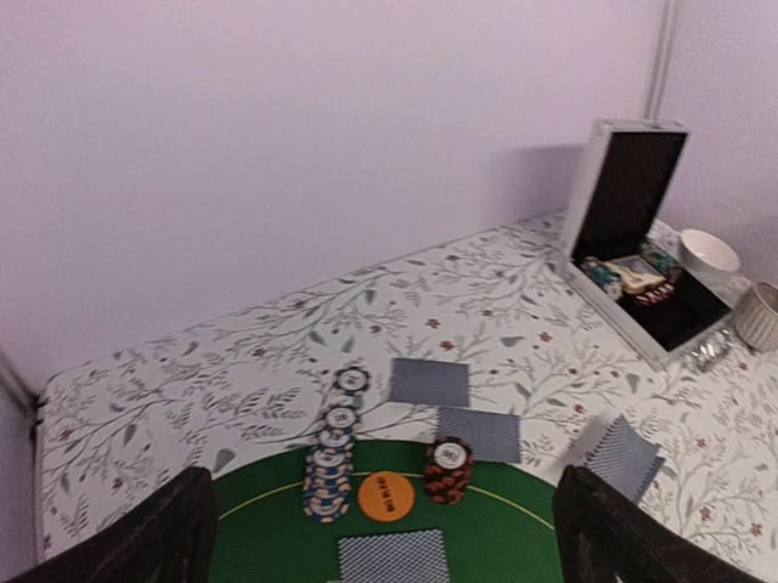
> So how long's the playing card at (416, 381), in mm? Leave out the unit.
82
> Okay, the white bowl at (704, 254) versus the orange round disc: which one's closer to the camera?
orange round disc
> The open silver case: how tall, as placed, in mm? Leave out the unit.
236
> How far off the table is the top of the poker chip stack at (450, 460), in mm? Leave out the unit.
33
